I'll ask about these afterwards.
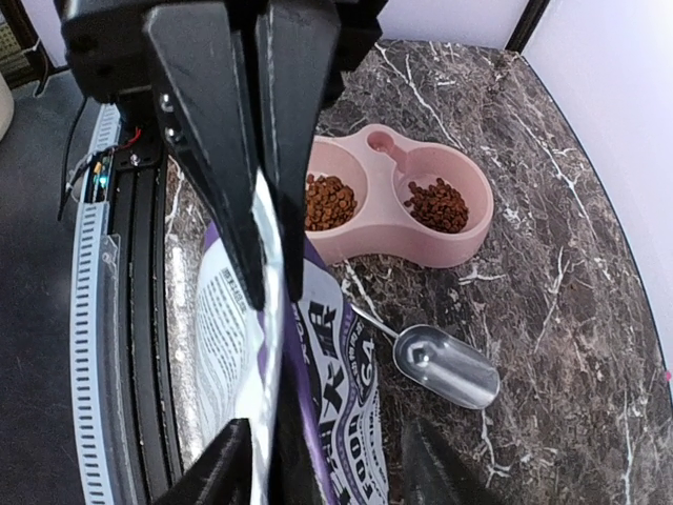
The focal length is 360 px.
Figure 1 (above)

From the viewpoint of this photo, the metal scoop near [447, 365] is 323 millimeters away.
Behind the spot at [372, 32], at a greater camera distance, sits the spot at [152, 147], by 336 millimeters.
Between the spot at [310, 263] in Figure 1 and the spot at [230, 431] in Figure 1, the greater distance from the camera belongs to the spot at [310, 263] in Figure 1.
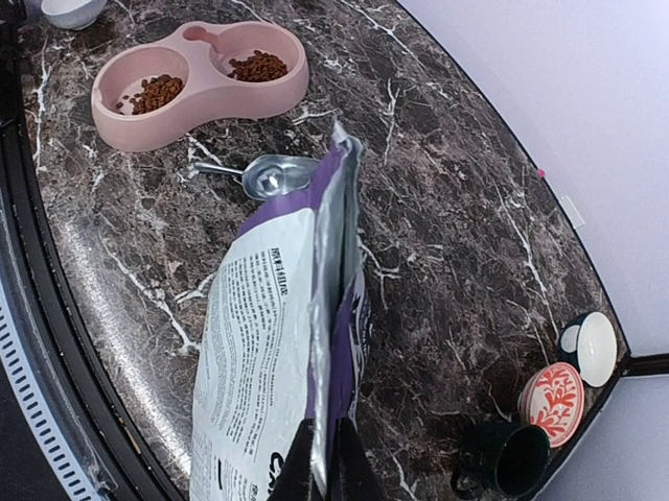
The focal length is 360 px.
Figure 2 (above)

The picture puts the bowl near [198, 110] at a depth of 404 millimeters.
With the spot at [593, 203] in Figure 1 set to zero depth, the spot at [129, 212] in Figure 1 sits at -80 millimeters.
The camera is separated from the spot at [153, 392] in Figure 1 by 334 millimeters.
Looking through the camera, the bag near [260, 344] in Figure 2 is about 142 millimeters away.
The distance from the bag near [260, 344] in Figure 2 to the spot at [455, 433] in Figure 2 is 362 millimeters.
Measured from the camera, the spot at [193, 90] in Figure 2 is 383 millimeters away.
